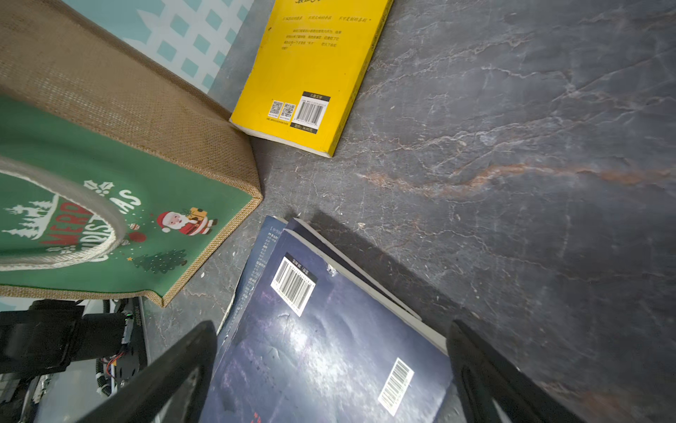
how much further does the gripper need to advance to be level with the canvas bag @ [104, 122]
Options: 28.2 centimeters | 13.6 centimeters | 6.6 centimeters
13.6 centimeters
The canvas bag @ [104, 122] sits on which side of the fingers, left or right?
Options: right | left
left
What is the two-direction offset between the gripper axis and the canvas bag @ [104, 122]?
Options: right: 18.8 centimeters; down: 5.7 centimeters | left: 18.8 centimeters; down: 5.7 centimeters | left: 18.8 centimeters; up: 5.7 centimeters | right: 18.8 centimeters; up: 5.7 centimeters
left: 18.8 centimeters; up: 5.7 centimeters
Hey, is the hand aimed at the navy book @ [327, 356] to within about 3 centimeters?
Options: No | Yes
No
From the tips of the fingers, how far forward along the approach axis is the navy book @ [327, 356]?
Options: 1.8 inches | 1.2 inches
1.2 inches
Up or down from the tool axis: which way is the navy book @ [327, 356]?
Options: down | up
down
